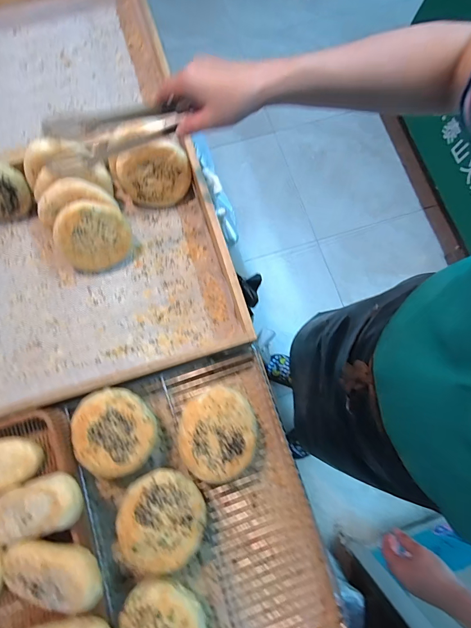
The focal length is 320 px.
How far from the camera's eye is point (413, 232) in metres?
1.50

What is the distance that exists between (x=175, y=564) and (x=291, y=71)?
1.934 ft

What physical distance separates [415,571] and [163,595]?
1.200 feet

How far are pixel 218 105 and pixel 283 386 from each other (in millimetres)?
1112

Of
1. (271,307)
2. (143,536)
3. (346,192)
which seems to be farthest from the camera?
(346,192)

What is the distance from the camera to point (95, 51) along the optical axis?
2.179 feet

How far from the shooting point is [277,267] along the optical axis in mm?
1441

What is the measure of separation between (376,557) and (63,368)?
1156mm

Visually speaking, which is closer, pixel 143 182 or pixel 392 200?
pixel 143 182

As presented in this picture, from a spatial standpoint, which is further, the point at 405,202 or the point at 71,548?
the point at 405,202

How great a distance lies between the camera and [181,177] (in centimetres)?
54.4

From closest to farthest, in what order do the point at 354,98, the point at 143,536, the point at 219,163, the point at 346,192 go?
1. the point at 354,98
2. the point at 143,536
3. the point at 219,163
4. the point at 346,192

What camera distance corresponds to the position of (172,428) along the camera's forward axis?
50.4 cm

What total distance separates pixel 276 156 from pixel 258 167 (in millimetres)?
103

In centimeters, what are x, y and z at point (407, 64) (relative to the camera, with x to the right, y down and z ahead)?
(17.1, -24.9, 31.8)

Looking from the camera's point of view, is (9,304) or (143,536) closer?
(143,536)

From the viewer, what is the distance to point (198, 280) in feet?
1.84

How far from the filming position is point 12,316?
542 mm

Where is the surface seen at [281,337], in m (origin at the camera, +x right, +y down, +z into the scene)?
(0.194, 0.099, 1.361)

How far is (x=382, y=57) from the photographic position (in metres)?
0.32

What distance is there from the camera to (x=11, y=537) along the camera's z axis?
0.39 m

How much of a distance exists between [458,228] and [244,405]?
1.45m

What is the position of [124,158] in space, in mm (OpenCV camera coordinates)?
(-179, -250, 508)
